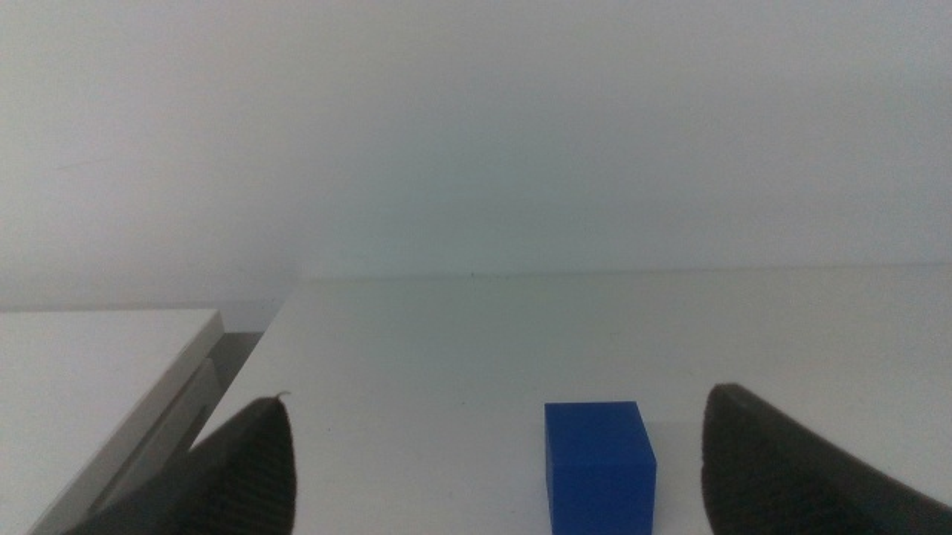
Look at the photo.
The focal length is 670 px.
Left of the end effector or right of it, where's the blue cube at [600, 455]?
Right, no doubt.
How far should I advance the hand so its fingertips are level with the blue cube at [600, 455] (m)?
Around 0.167 metres forward.
